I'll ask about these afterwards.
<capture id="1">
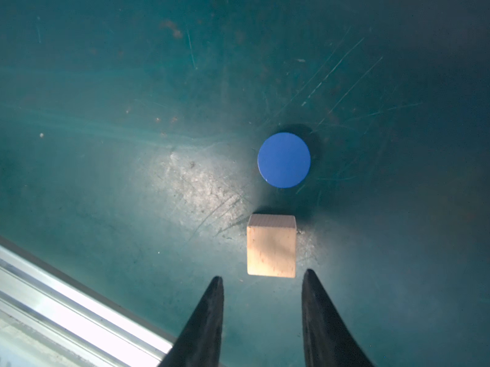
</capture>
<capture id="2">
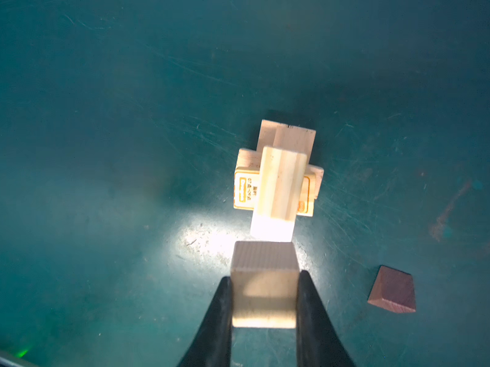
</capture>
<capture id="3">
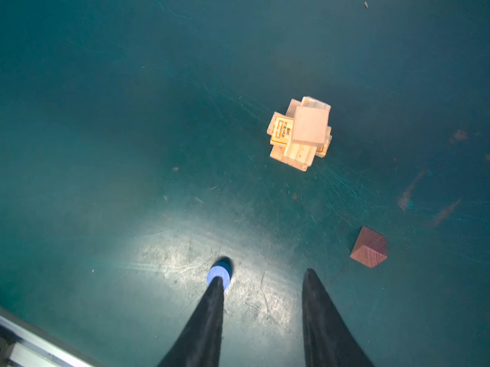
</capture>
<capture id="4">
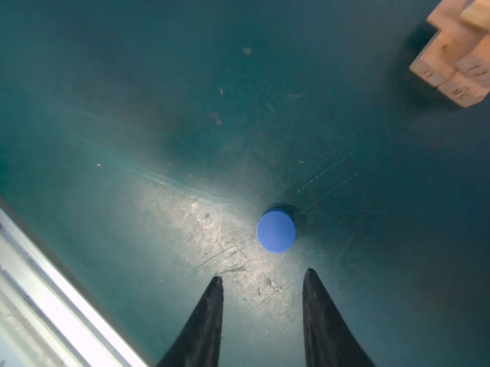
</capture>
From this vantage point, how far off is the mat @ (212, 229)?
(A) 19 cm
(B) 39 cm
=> A
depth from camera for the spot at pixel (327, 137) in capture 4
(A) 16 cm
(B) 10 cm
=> A
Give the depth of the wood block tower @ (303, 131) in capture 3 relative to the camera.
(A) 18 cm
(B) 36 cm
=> A
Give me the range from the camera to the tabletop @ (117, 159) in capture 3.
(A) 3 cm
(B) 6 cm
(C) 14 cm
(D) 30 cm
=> D
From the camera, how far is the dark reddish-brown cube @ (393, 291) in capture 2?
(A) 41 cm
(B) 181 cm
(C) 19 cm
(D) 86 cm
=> C
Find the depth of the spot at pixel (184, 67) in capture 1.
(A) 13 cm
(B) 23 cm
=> A
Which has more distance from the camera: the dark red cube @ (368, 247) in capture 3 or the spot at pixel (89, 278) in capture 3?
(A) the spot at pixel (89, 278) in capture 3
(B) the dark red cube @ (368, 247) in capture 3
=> A
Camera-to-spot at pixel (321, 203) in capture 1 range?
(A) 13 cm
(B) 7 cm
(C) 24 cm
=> A
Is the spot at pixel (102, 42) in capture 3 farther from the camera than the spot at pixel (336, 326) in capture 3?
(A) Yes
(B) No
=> A
